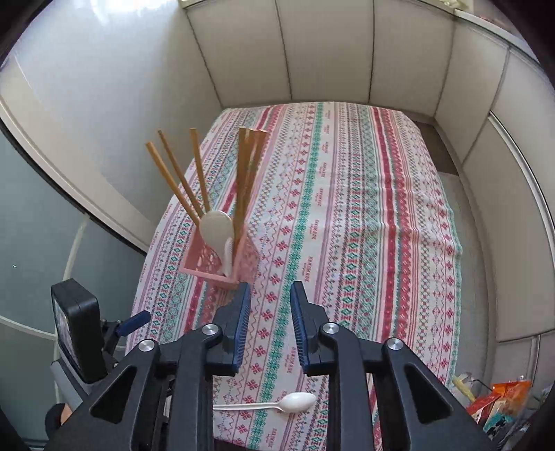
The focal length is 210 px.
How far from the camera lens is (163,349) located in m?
0.070

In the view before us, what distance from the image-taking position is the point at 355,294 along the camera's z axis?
300mm

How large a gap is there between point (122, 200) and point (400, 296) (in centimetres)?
59.0

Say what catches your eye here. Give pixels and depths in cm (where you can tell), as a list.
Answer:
- snack packet [500,406]
- white plastic spoon [278,404]: 23.8 cm
- pink lattice holder [222,262]

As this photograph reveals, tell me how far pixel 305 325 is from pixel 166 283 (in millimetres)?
346

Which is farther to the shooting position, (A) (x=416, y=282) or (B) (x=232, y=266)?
(A) (x=416, y=282)

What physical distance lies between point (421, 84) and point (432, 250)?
3.132ft

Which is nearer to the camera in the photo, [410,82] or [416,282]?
[416,282]

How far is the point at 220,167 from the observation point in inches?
18.43

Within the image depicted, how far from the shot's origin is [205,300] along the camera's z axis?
332mm

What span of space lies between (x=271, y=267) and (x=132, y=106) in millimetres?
644

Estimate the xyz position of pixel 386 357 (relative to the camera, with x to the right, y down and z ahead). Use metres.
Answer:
(0.044, 0.046, 0.062)

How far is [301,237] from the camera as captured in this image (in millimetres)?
353

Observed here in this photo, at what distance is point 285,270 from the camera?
33.5 centimetres

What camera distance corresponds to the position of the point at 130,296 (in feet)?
1.505

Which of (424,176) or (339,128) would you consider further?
(339,128)

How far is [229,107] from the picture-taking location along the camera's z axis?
41.27 inches

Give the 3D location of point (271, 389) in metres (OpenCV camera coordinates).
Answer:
(0.000, 0.230, 0.256)
